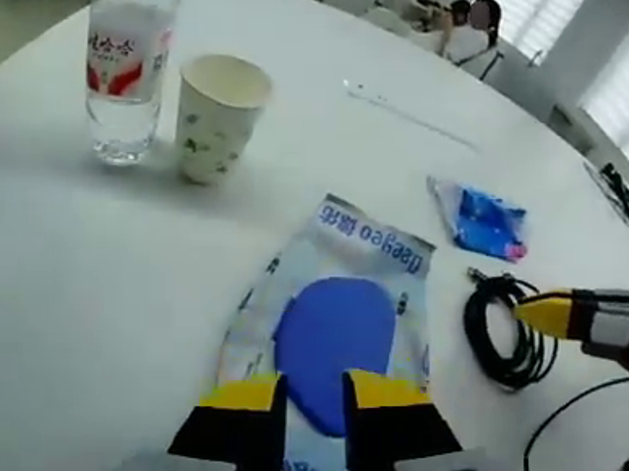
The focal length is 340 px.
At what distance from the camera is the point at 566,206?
619 millimetres

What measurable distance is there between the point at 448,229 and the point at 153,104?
30.4 cm

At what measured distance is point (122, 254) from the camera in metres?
0.19

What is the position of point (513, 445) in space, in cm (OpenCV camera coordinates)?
(16.4, 17.6, 20.9)

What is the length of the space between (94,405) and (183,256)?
0.11 m

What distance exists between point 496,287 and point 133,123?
1.110 ft

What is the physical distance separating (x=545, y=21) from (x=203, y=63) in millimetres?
3912

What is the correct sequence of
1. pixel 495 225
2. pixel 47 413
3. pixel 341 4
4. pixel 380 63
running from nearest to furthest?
pixel 47 413, pixel 495 225, pixel 380 63, pixel 341 4

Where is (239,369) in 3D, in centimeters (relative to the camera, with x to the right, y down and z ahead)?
(-4.0, 7.2, 16.9)

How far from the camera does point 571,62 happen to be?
217.5 cm

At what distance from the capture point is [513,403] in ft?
0.77

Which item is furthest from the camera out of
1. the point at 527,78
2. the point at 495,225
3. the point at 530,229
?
the point at 527,78

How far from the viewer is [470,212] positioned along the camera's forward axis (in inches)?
14.28

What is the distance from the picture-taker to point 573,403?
0.26m

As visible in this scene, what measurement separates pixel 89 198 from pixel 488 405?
1.122ft

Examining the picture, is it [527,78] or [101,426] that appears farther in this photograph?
[527,78]

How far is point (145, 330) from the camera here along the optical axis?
0.564 feet

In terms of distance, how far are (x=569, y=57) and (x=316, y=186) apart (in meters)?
3.41

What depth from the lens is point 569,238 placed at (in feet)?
1.68

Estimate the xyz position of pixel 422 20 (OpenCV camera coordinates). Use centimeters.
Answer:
(101.6, -201.0, 264.2)

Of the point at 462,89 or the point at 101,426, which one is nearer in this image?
the point at 101,426

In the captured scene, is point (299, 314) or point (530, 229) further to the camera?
point (530, 229)

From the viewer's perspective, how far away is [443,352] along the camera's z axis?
24.5 cm
